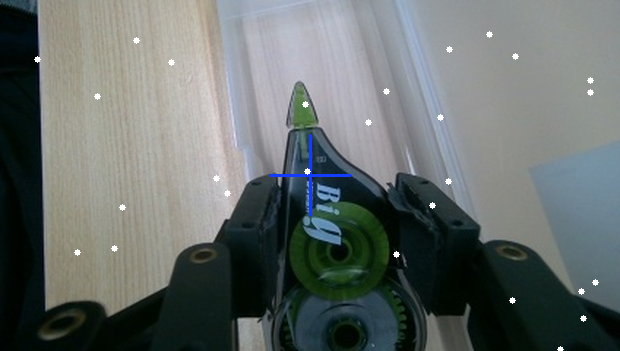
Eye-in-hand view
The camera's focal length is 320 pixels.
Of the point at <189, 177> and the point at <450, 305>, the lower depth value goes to the point at <450, 305>.
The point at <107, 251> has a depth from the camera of 5.2 inches.
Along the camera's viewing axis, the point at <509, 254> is 2.6 inches out.
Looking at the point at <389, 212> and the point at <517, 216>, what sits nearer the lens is the point at <389, 212>.
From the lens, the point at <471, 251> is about 2.7 inches away.
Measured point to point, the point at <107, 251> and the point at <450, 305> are 5.2 inches apart.
